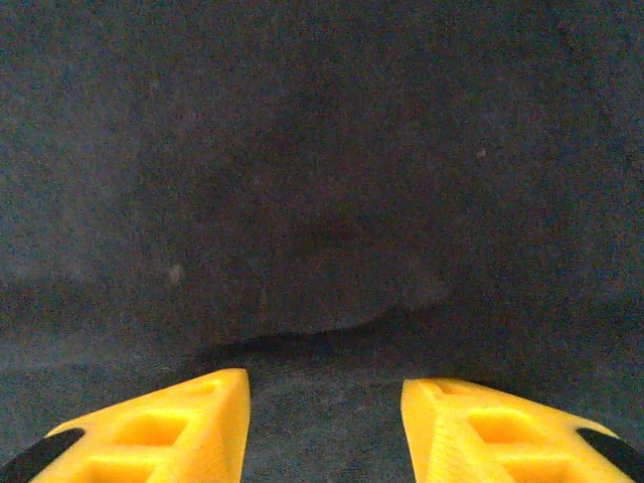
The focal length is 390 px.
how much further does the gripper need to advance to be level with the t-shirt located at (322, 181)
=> 1.1 centimeters
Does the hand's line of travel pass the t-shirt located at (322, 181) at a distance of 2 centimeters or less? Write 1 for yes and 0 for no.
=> 0
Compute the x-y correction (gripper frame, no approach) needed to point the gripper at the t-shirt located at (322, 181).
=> left: 0.1 centimeters, up: 4.7 centimeters
